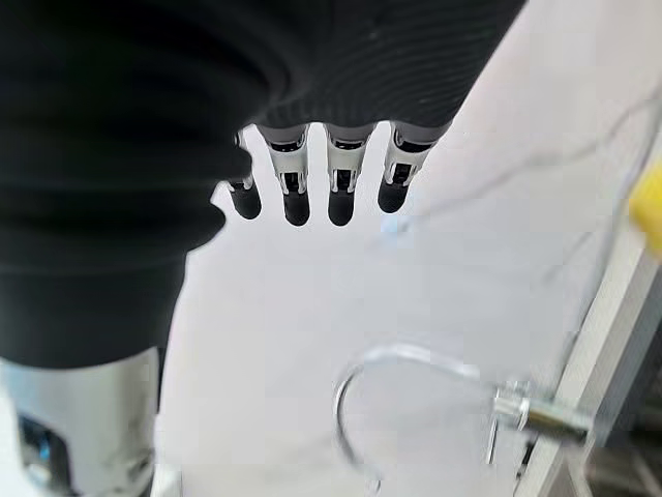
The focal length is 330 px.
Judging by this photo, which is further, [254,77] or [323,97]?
[323,97]

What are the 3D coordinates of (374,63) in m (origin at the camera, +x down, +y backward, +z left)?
(-0.040, -0.065, -0.012)

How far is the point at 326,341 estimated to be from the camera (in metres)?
0.626

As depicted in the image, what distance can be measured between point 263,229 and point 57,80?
1.974ft

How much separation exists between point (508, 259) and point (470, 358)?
16.7cm

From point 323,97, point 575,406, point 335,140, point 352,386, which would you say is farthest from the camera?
point 352,386

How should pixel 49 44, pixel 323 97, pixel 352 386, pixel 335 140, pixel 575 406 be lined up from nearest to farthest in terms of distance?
pixel 49 44, pixel 323 97, pixel 335 140, pixel 575 406, pixel 352 386

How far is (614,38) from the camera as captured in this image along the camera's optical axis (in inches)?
14.61

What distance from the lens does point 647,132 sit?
37.8cm

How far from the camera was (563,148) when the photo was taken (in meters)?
0.415

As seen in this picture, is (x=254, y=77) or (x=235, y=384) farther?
(x=235, y=384)

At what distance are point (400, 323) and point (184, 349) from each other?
0.542 meters

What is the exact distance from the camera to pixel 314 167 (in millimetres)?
559

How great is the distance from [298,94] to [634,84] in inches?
20.10

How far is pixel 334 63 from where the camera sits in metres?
0.063

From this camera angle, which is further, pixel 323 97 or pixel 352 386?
pixel 352 386

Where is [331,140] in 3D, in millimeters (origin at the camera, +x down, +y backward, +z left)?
(-48, -126, -6)

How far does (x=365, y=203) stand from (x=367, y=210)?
0.012m

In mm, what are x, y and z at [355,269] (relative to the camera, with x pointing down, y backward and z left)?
(8, -570, -69)

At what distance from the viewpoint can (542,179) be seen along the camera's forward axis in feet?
1.414

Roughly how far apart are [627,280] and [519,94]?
10.11 inches

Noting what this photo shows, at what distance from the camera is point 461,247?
489 mm

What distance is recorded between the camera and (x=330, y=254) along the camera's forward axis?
584 mm
